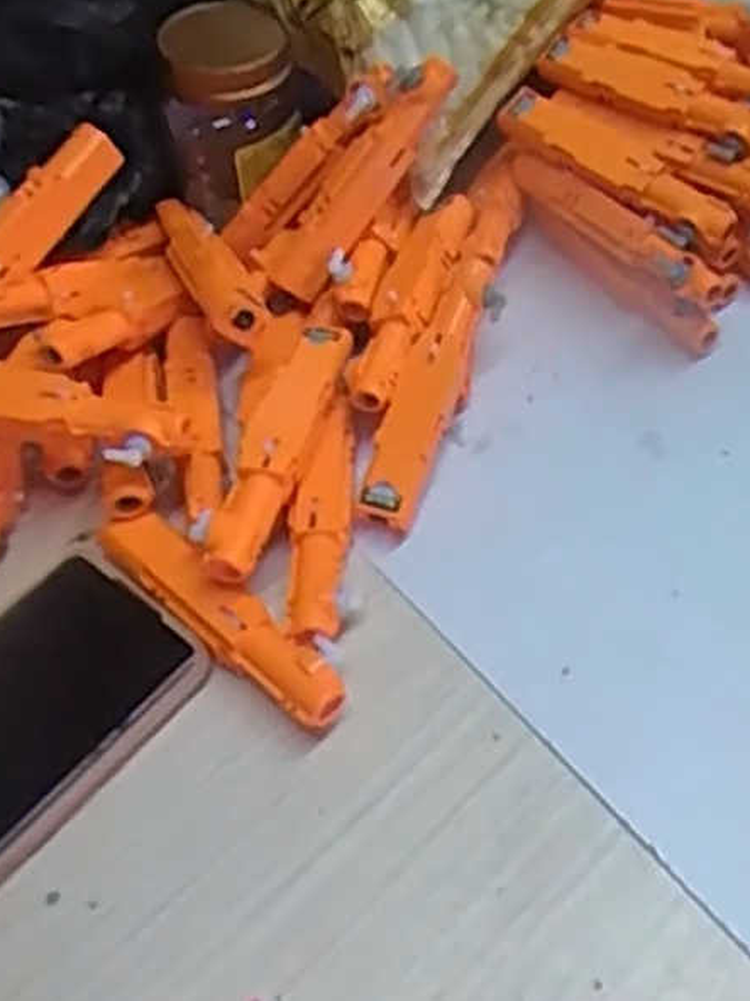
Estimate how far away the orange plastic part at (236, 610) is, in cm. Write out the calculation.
Opposite edges: (114, 518), (337, 720)
Actual size ≈ 10.6 cm
Apparent size = √((337 - 114)² + (720 - 518)²) = 301 px
Focal length ≈ 1150 px
Depth = focal length · actual size / apparent size = 1150 · 10.6 / 301 = 40.5 cm
